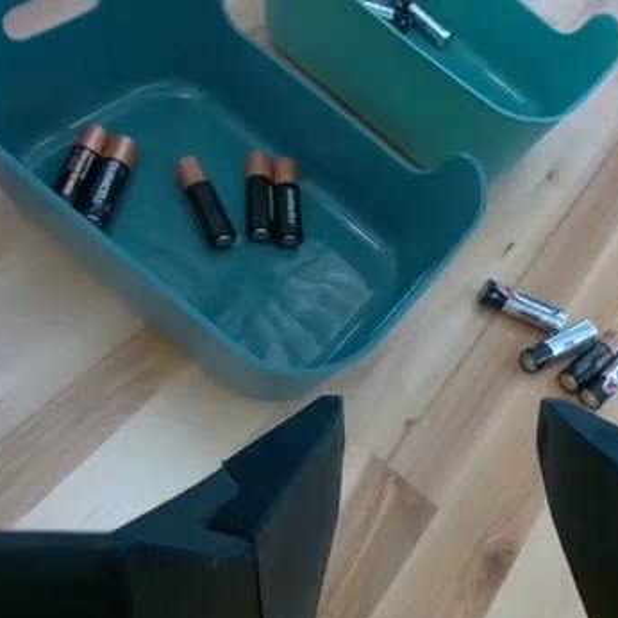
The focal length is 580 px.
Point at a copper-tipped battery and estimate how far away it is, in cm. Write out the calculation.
Location: (202, 197)
Endpoints: (183, 158), (226, 247)
Size in the image = √((226 − 183)² + (247 − 158)²) = 99 px
Real size ≈ 5.1 cm
Depth = focal length × real size / size in the image = 580 × 5.1 / 99 = 29.9 cm
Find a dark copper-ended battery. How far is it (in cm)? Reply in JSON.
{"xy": [88, 150], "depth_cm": 27.3}
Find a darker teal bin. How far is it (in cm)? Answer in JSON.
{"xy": [147, 68], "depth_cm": 30.0}
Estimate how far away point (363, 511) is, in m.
0.258
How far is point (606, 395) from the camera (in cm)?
31.4
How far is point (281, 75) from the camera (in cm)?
28.9
